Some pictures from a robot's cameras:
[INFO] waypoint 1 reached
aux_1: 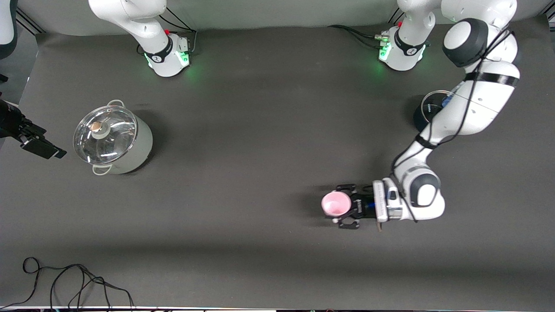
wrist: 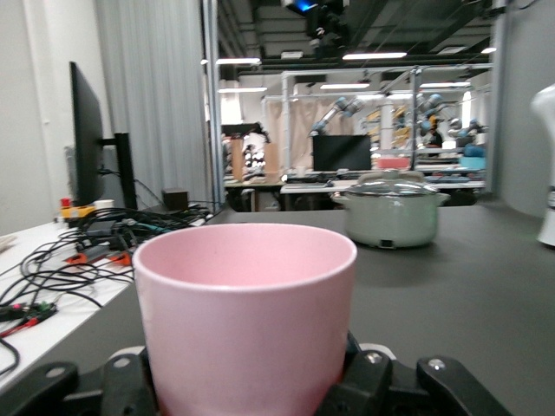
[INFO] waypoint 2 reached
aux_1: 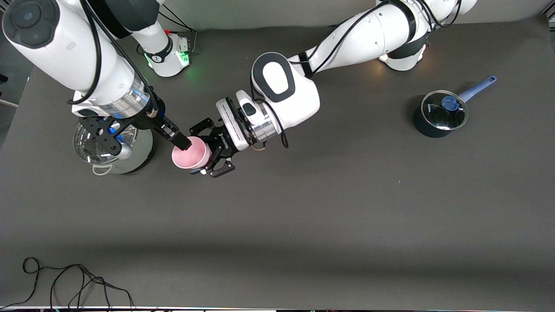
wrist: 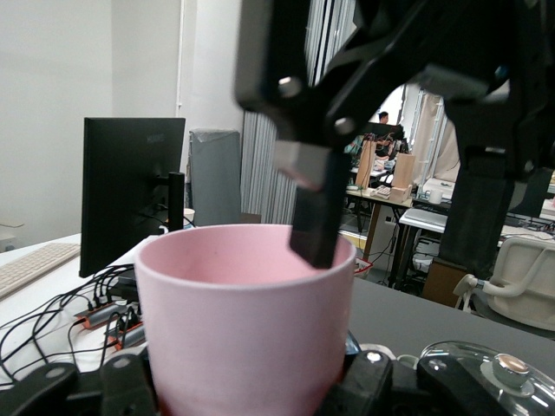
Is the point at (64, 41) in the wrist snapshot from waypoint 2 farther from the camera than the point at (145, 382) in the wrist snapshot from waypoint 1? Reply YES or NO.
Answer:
YES
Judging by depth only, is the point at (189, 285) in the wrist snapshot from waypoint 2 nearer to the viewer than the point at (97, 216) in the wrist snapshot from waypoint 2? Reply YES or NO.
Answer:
YES
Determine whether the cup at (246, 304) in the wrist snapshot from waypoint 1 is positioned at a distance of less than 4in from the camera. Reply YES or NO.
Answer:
YES
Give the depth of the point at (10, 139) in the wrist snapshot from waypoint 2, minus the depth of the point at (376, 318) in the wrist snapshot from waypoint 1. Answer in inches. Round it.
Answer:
54in
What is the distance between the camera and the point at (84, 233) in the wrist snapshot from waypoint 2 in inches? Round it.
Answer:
about 25in
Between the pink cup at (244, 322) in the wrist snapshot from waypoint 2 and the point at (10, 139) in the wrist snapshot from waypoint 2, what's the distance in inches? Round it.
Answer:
about 94in
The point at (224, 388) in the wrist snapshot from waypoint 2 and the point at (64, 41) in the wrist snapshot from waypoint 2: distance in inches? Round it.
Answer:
about 100in
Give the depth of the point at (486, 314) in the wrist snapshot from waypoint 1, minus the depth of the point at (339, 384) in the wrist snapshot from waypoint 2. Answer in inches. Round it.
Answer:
16in
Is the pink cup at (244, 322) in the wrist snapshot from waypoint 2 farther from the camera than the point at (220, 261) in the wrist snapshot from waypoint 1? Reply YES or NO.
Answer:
NO
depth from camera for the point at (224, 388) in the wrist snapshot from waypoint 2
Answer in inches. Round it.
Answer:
about 3in
